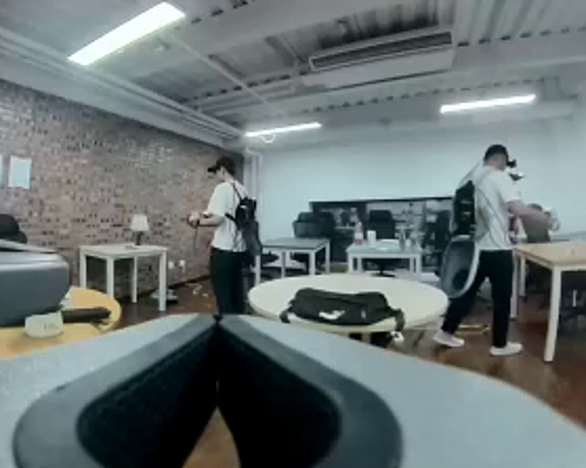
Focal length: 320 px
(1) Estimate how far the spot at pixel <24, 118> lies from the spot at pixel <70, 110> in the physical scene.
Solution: ~56 centimeters.
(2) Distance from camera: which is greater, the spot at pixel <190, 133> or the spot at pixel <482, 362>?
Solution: The spot at pixel <190, 133>.
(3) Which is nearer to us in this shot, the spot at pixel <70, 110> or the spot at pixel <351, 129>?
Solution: The spot at pixel <70, 110>.
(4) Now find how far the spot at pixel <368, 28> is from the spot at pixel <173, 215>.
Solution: ~351 centimeters.
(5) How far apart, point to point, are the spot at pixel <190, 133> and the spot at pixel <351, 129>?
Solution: ~263 centimeters.
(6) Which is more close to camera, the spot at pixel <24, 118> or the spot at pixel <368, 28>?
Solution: The spot at pixel <24, 118>.
